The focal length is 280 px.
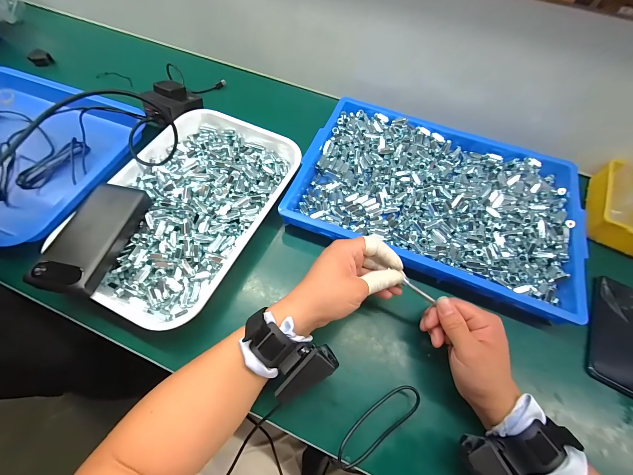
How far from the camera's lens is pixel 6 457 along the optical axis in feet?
2.945

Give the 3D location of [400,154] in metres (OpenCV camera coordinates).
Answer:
(0.146, -0.144, 0.487)

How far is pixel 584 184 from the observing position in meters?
0.516

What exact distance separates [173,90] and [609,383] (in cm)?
77.3

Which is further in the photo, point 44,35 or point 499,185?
point 44,35

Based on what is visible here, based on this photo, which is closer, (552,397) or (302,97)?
(552,397)

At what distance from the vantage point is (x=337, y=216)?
0.446 m

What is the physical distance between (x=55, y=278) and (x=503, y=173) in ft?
2.155

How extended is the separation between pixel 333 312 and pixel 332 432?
14.5 centimetres

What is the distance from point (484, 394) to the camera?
286 mm

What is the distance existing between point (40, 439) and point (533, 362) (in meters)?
1.428

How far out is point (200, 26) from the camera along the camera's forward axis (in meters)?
0.669

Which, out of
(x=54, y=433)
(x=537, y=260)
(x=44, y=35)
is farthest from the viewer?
(x=54, y=433)

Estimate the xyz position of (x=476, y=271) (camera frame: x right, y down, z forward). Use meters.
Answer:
(0.223, 0.048, 0.393)

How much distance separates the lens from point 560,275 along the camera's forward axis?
1.262ft

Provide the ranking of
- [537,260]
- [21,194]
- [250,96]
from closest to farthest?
1. [537,260]
2. [21,194]
3. [250,96]

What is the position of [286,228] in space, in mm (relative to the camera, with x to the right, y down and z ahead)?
(-47, -14, 446)

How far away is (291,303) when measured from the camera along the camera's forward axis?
0.293m

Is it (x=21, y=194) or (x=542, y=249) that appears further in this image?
(x=21, y=194)

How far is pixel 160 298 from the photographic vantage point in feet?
1.204

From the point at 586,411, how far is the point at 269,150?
58.0 centimetres

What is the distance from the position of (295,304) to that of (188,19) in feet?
2.460

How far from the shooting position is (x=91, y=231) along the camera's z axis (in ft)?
1.166
